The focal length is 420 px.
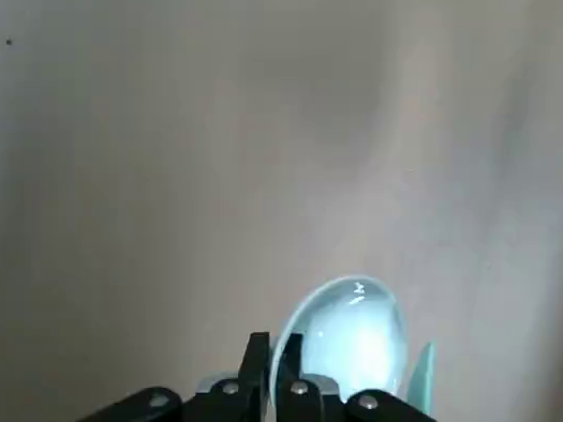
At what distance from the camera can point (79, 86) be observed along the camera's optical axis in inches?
11.22

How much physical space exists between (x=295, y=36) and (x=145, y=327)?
0.854ft

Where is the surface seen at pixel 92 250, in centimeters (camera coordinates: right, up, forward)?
(-13.7, -2.9, 30.7)

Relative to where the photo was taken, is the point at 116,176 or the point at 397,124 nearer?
the point at 116,176

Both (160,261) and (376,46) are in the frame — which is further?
(376,46)

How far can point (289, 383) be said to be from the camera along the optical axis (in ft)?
0.37

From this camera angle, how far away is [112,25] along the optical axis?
28.5cm

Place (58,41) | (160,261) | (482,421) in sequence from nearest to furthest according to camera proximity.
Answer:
(58,41) < (160,261) < (482,421)

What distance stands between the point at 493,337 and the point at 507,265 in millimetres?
95

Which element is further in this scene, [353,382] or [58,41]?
[58,41]

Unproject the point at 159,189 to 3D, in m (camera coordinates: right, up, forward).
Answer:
(-0.091, 0.016, 0.317)

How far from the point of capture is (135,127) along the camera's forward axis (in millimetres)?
303

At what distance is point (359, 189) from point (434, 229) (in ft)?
0.35

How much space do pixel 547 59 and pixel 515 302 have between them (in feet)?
0.94

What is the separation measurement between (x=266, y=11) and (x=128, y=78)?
116 mm

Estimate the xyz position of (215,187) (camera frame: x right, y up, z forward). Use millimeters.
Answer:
(-52, 18, 332)

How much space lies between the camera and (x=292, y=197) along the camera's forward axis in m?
0.36

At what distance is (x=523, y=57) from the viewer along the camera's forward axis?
431 millimetres

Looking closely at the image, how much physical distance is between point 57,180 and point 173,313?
132 millimetres

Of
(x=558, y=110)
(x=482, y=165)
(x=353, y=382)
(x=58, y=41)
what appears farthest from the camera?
(x=558, y=110)

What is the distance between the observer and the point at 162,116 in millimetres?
308

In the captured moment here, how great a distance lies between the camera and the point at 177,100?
0.31 m

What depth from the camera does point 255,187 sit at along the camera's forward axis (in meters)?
0.34
